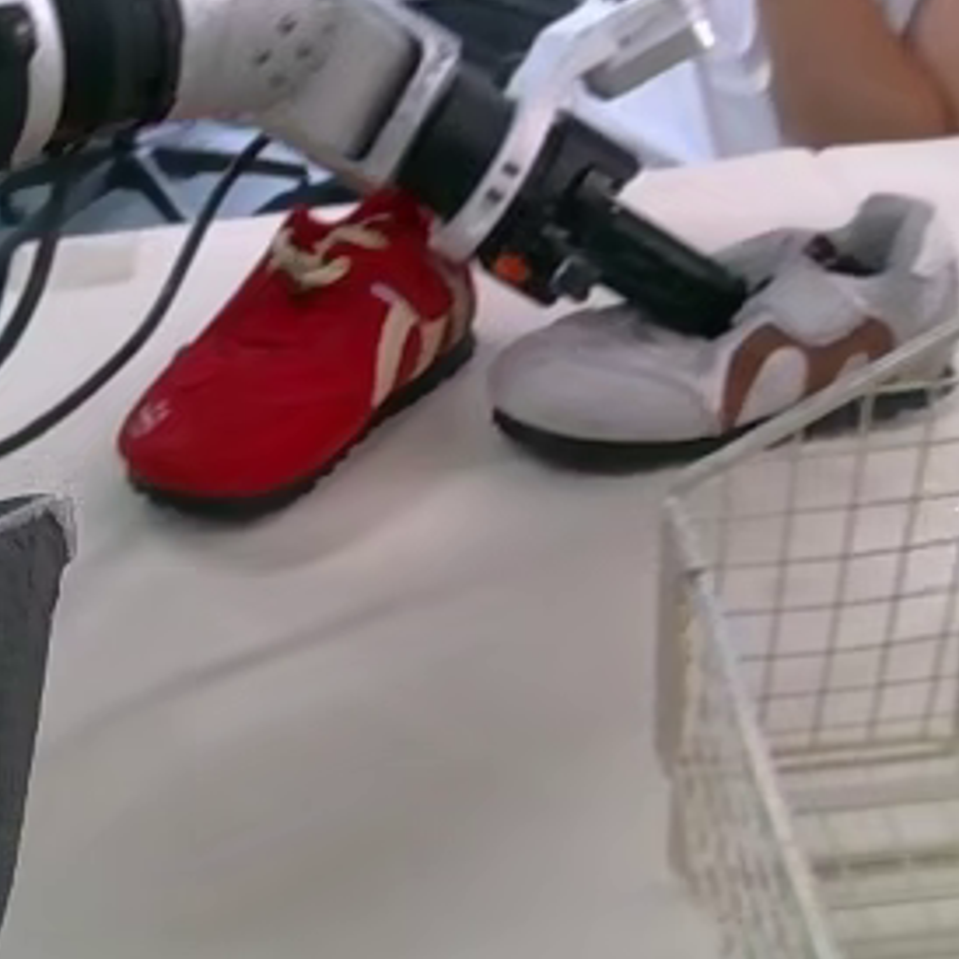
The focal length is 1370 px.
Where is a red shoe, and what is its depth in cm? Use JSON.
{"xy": [344, 320], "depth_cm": 46.8}
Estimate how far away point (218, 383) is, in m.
0.456
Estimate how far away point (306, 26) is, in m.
0.406
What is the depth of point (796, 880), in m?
0.187
